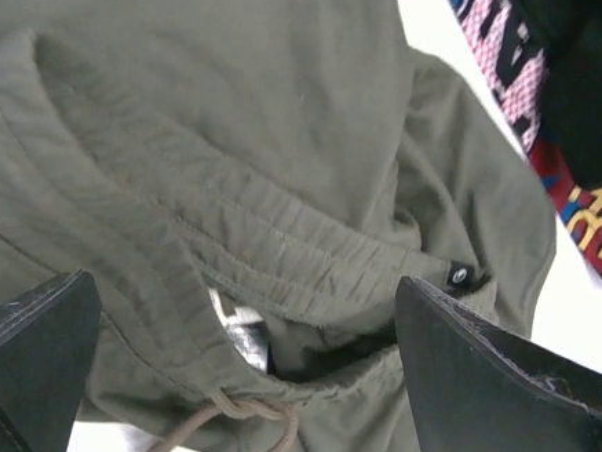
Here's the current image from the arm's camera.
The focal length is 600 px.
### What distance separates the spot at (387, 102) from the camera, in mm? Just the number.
281

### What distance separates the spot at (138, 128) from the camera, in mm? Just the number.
250

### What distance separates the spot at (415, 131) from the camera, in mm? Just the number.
338

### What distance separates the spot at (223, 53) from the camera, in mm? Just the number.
274

